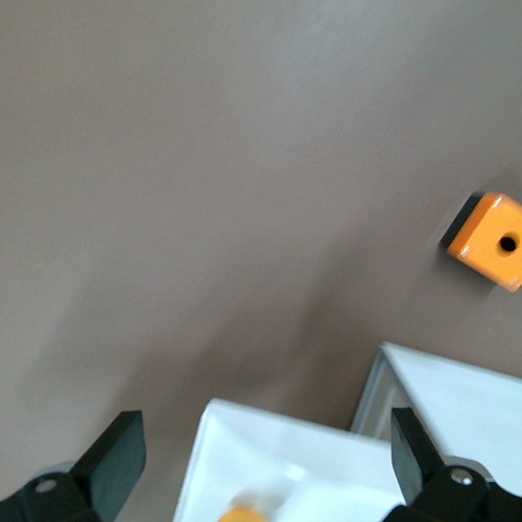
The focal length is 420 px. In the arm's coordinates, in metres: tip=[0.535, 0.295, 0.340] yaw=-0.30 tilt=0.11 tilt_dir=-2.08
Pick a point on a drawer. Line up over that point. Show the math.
Drawer: at (271, 469)
Where the gripper would land: (289, 248)
Gap right in the picture ≈ -0.009 m
Gap up in the picture ≈ -0.119 m
Picture right, in the arm's axes = (cos(yaw), sin(yaw)) = (cos(-0.30), sin(-0.30)) = (0.955, -0.296)
Picture up, in the arm's axes = (-sin(yaw), cos(yaw)) = (0.296, 0.955)
Move = gap right × picture right + gap up × picture up = -0.009 × (0.955, -0.296) + (-0.119) × (0.296, 0.955) = (-0.044, -0.111) m
Goal = tip + move = (0.535, 0.295) + (-0.044, -0.111) = (0.491, 0.184) m
Length of the move = √((-0.044)² + (-0.111)²) = 0.119 m
Already lined up (within 0.02 m)? 0.119 ≥ 0.02, so no
